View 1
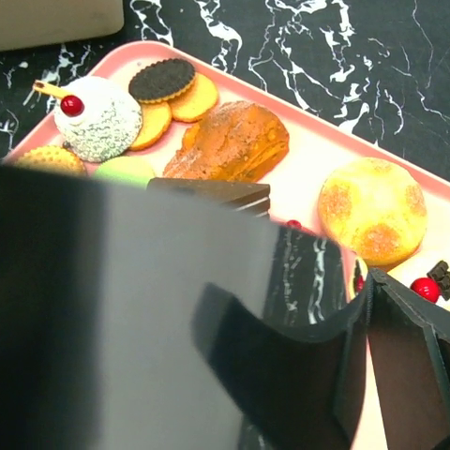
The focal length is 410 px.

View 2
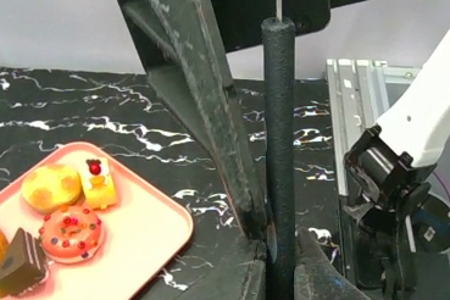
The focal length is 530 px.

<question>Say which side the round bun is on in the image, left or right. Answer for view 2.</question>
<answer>left</answer>
